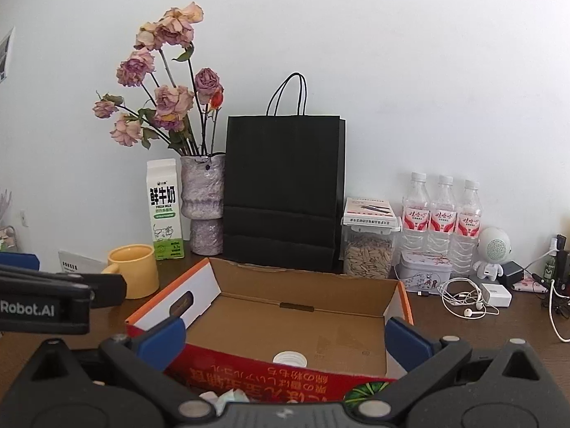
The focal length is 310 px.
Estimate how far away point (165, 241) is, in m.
0.68
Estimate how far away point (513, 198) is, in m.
0.56
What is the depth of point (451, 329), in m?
0.44
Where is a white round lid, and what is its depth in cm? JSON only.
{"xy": [293, 357], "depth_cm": 36.2}
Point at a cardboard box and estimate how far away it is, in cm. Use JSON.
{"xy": [240, 314], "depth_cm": 48.2}
